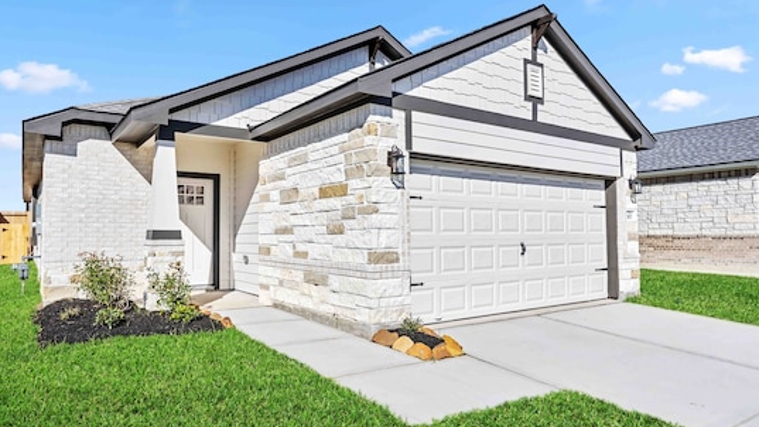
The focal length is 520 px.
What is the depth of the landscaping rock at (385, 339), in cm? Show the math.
Endpoints: (371, 337), (399, 337)
Physical size ≈ 33.4 cm
Apparent size = 399 − 371 = 28 px
Depth = focal length × physical size / apparent size = 520 × 33.4 / 28 = 620.3 cm
